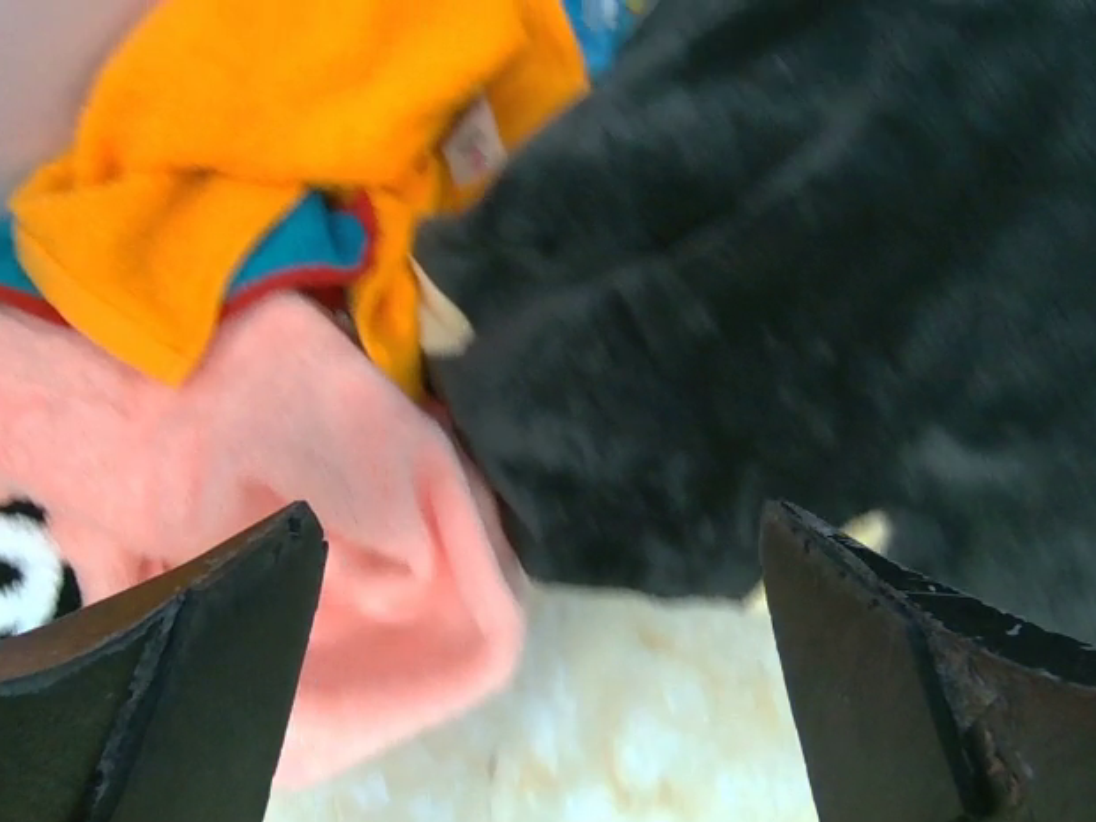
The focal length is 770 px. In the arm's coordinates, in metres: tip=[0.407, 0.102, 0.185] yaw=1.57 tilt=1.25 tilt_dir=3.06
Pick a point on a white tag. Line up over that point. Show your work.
White tag: at (472, 145)
Spot straight below the gripper: (451, 608)
Error right in the picture ≈ -0.002 m
Error up in the picture ≈ 0.183 m
Picture right, in the arm's axes = (cos(yaw), sin(yaw)) = (cos(1.57), sin(1.57)) = (0.001, 1.000)
Picture up, in the arm's axes = (-sin(yaw), cos(yaw)) = (-1.000, 0.001)
Move = error right · picture right + error up · picture up = -0.002 · (0.001, 1.000) + 0.183 · (-1.000, 0.001) = (-0.183, -0.002) m
New position = tip + move = (0.407, 0.102) + (-0.183, -0.002) = (0.224, 0.100) m
Distance to move = √((-0.183)² + (-0.002)²) = 0.183 m
Lined up to begin with (within 0.02 m)? 0.183 ≥ 0.02, so no
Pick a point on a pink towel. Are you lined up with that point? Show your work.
Pink towel: at (39, 476)
Spot straight below the gripper: (451, 608)
Error right in the picture ≈ -0.134 m
Error up in the picture ≈ 0.035 m
Picture right, in the arm's axes = (cos(yaw), sin(yaw)) = (cos(1.57), sin(1.57)) = (0.001, 1.000)
Picture up, in the arm's axes = (-sin(yaw), cos(yaw)) = (-1.000, 0.001)
Move = error right · picture right + error up · picture up = -0.134 · (0.001, 1.000) + 0.035 · (-1.000, 0.001) = (-0.035, -0.134) m
New position = tip + move = (0.407, 0.102) + (-0.035, -0.134) = (0.372, -0.032) m
Distance to move = √((-0.035)² + (-0.134)²) = 0.138 m
Lined up (within 0.02 m)? 0.138 ≥ 0.02, so no
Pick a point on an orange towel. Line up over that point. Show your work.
Orange towel: at (264, 98)
Spot straight below the gripper: (451, 608)
Error right in the picture ≈ -0.080 m
Error up in the picture ≈ 0.167 m
Picture right, in the arm's axes = (cos(yaw), sin(yaw)) = (cos(1.57), sin(1.57)) = (0.001, 1.000)
Picture up, in the arm's axes = (-sin(yaw), cos(yaw)) = (-1.000, 0.001)
Move = error right · picture right + error up · picture up = -0.080 · (0.001, 1.000) + 0.167 · (-1.000, 0.001) = (-0.167, -0.080) m
New position = tip + move = (0.407, 0.102) + (-0.167, -0.080) = (0.240, 0.022) m
Distance to move = √((-0.167)² + (-0.080)²) = 0.185 m
Lined up to begin with (within 0.02 m)? 0.185 ≥ 0.02, so no
